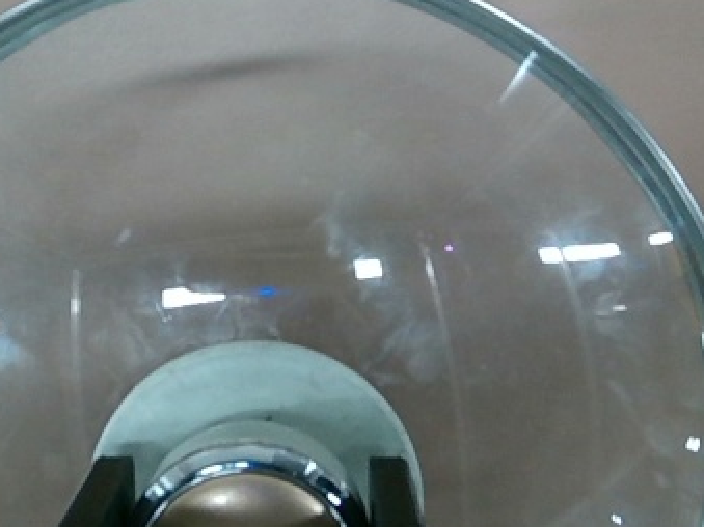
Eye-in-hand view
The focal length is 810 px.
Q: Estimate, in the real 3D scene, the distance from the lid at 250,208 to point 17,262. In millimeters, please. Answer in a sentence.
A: From the lid at 250,208 to point 17,262 it is 82 millimetres.
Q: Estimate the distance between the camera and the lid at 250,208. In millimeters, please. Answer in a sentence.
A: The lid at 250,208 lies at roughly 287 millimetres from the camera.
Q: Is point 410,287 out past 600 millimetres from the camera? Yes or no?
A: no
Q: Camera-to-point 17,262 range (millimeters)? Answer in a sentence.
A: The distance from the camera to point 17,262 comes out to 268 millimetres.
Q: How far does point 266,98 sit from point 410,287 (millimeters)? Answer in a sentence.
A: distance from point 410,287 to point 266,98 is roughly 85 millimetres
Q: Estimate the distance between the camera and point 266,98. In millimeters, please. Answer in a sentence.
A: Along the camera's viewing axis, point 266,98 is 279 millimetres out.
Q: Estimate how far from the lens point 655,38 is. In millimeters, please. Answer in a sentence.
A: The distance from the camera to point 655,38 comes out to 304 millimetres.
